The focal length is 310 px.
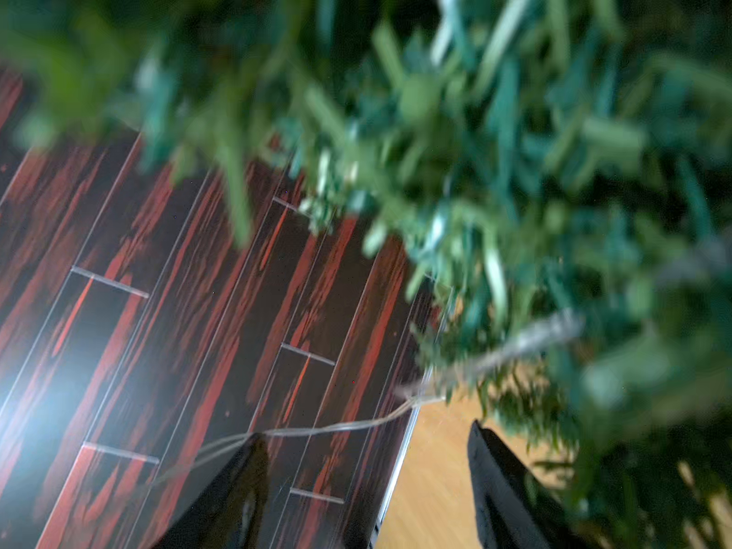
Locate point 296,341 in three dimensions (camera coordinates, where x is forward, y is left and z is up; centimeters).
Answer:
(58.8, 13.3, -12.0)

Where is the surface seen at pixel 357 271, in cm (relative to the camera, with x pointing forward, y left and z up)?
(62.7, 1.6, 0.6)

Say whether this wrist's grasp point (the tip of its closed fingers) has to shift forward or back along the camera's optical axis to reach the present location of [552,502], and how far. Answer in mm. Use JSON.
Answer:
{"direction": "back", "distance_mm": 28}

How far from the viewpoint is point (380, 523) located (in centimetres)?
55.0

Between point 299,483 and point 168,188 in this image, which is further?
point 299,483

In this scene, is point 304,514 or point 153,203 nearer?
point 153,203

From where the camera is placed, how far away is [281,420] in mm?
579

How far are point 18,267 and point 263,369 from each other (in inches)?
15.55

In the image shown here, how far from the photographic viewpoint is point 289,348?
58.4cm

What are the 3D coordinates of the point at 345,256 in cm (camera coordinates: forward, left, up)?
(61.9, 4.1, 3.3)

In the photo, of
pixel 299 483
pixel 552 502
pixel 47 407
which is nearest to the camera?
pixel 552 502

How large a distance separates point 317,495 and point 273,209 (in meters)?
0.521

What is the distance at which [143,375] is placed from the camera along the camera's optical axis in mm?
510

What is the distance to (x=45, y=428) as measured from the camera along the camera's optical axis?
1.541ft

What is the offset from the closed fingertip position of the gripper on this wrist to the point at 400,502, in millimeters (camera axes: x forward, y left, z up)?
(418, -57, -303)

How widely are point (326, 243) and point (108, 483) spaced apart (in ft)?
1.686

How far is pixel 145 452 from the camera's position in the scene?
1.673 ft

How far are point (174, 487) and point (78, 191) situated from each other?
1.579 ft

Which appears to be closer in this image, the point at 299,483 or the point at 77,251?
the point at 77,251

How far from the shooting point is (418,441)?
52.9 cm

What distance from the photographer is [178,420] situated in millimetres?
525

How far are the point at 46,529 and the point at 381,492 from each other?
1.802 feet

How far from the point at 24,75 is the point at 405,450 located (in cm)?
84.3

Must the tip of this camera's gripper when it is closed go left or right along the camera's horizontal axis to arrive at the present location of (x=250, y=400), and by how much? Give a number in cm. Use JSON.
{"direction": "left", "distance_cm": 21.1}

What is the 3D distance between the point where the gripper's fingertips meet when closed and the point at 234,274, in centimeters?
52.0

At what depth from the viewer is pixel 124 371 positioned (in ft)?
1.646

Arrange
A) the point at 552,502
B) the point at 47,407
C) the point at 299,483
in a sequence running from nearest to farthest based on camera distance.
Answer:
the point at 552,502
the point at 47,407
the point at 299,483
